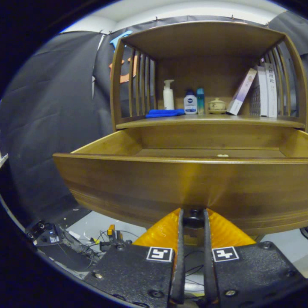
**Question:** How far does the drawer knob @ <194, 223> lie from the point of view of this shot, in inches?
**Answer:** 4 in

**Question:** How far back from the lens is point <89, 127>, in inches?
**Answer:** 44 in

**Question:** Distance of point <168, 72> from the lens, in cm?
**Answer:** 59 cm

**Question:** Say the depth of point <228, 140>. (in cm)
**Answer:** 38 cm

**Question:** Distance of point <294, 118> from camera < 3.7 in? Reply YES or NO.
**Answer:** NO

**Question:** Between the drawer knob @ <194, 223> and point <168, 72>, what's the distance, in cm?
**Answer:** 73 cm

